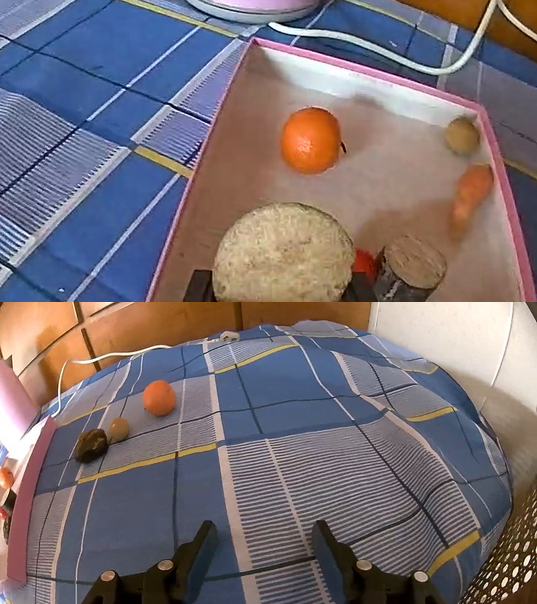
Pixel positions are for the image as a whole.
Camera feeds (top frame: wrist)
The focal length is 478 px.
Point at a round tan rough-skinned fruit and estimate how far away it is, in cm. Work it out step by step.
Pixel: (286, 274)
Edge pixels: (220, 240), (340, 300)
Span in pixels = sqrt((340 - 220)^2 + (300 - 240)^2) = 134 px
Physical span ≈ 3.1 cm
Depth = focal length * physical span / span in pixels = 478 * 3.1 / 134 = 11.1 cm
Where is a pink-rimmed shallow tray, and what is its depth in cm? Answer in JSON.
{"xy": [521, 281], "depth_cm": 23.1}
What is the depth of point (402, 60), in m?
0.419
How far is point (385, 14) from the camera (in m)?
0.483
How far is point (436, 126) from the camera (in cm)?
35.4
